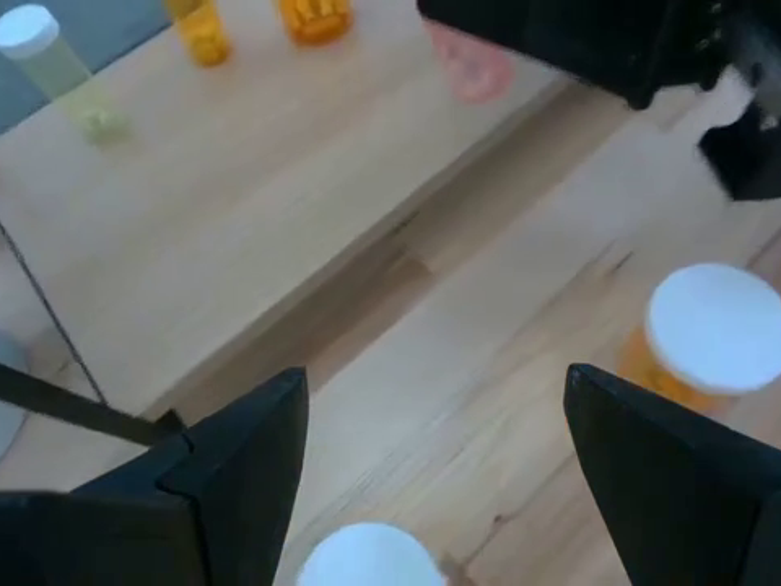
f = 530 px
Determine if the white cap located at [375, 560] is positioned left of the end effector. yes
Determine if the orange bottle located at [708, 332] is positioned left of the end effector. no
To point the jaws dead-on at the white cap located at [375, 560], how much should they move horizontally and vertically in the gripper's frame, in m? 0.014 left, then 0.070 down
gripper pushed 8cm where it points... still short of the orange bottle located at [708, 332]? no
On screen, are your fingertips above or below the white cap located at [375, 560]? above
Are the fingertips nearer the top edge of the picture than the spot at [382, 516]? yes
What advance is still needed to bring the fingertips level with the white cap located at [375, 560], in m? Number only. 0.022
